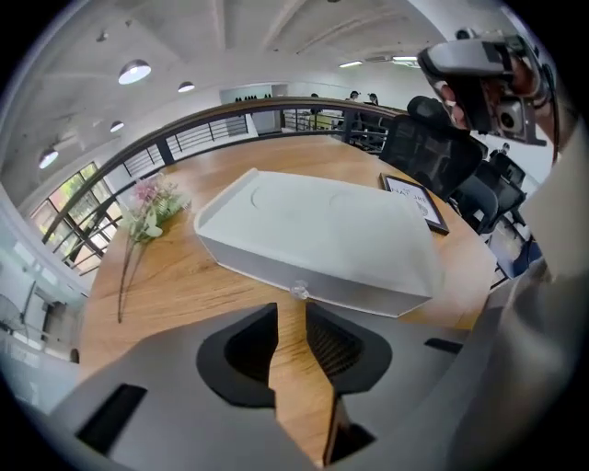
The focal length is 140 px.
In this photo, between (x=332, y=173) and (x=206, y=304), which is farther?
(x=332, y=173)

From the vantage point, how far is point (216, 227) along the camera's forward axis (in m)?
0.131

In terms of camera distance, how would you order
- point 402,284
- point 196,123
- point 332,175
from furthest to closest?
point 196,123, point 332,175, point 402,284

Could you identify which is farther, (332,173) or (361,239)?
(332,173)

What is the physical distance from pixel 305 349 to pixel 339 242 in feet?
0.362

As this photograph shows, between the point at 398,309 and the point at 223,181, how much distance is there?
44.5 centimetres

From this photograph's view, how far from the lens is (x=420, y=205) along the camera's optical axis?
251mm

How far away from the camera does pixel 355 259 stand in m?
0.104

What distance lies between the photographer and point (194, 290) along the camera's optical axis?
15.3cm

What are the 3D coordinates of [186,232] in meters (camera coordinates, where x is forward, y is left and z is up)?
(0.222, 0.201, 0.005)

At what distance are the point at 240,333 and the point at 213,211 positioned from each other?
5.02 inches

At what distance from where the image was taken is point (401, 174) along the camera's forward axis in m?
0.389

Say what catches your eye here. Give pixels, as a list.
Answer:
- small clear knob [299, 292]

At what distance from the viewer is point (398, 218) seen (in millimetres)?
127

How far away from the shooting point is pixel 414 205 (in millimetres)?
139

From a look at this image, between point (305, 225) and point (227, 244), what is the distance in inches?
2.91

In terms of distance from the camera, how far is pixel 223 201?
0.496ft

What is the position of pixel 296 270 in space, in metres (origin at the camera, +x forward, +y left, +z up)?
(0.113, -0.002, -0.030)
